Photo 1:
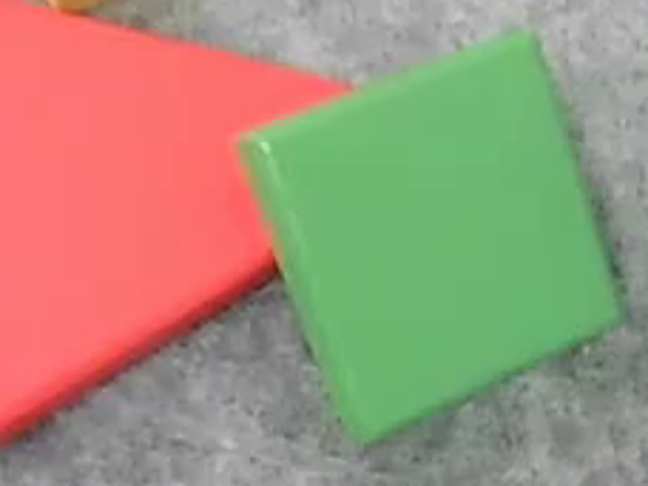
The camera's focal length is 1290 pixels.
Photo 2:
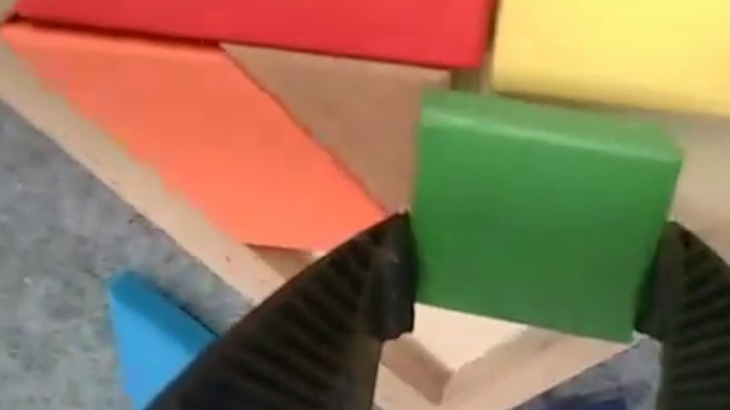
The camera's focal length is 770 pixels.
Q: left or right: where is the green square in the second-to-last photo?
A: right
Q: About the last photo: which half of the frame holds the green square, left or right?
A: right
